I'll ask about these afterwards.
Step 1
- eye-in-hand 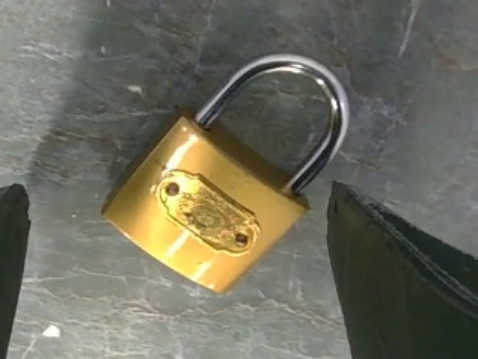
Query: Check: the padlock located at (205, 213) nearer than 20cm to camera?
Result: Yes
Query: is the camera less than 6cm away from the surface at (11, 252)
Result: No
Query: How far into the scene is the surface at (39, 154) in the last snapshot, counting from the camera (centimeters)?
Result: It's roughly 15.0cm from the lens.
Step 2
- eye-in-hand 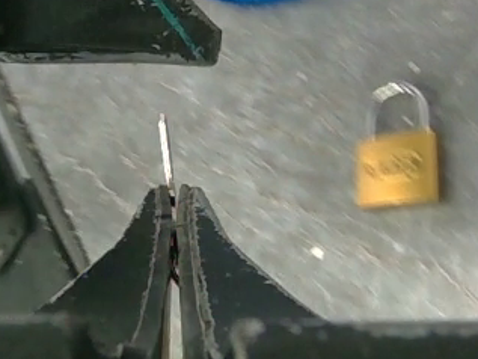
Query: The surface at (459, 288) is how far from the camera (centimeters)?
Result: About 26.7cm from the camera.
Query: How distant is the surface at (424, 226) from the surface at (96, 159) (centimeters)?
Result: I'd say 24.8cm.
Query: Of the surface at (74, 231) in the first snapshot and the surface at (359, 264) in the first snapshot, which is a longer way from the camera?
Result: The surface at (74, 231) in the first snapshot, I'd say.
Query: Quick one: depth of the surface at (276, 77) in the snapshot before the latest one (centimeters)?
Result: 14.5cm or so.
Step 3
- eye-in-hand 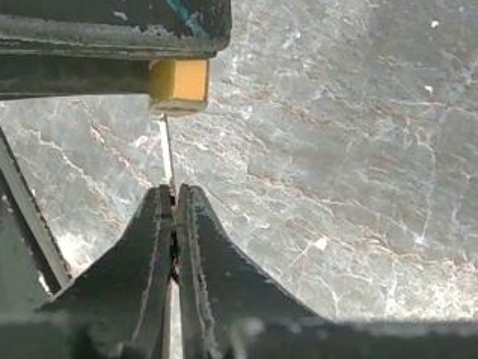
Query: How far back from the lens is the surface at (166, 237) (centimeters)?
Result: That's 11.0cm.
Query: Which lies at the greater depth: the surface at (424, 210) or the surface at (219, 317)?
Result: the surface at (424, 210)
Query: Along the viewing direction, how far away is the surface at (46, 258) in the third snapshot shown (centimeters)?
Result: The camera is 38.6cm from the surface at (46, 258) in the third snapshot shown.
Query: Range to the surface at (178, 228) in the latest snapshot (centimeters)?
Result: 11.5cm, roughly.
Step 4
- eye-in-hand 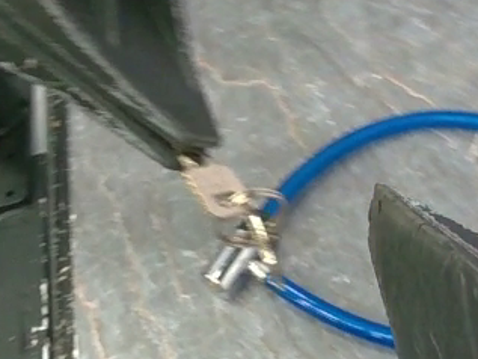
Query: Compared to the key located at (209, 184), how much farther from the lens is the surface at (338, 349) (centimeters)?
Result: 23.2cm more distance.
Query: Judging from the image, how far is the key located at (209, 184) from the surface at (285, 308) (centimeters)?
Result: About 26.6cm, straight-line.
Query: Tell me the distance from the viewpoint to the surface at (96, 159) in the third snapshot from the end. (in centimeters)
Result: I'd say 45.3cm.
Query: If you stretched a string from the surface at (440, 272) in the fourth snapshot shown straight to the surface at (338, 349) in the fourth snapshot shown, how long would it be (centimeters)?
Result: About 30.4cm.
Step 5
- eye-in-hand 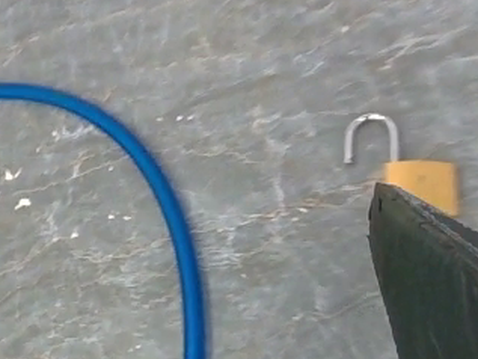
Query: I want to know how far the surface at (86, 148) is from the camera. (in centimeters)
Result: About 42.9cm from the camera.
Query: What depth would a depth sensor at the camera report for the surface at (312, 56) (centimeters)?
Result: It's 41.9cm away.
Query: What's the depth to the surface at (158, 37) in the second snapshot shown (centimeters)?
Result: Around 21.2cm.
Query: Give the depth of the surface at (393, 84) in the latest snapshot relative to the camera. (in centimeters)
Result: Its depth is about 40.1cm.
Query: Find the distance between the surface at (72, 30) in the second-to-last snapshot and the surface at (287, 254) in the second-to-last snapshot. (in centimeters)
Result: Straight line: 30.4cm.
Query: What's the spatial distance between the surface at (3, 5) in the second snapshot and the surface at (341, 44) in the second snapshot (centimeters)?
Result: Around 19.1cm.
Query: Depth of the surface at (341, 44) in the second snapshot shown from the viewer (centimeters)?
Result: Roughly 33.6cm.
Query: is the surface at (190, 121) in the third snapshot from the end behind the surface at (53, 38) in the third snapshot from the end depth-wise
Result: Yes
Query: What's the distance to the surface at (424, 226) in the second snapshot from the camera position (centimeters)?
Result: Looks like 28.3cm.
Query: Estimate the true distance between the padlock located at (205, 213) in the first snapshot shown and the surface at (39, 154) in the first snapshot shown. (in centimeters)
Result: Estimated: 4.2cm.
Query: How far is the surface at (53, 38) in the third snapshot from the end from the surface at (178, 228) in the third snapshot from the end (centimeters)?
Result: Just about 4.1cm.
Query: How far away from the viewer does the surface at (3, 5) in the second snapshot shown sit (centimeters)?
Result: Depth: 19.2cm.
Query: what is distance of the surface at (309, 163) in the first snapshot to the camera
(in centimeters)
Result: I'd say 15.5cm.
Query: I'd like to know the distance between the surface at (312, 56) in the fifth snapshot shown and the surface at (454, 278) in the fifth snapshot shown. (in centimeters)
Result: Estimated: 32.6cm.
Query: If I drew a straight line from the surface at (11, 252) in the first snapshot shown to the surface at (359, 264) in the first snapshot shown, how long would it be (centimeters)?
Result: Close to 7.1cm.
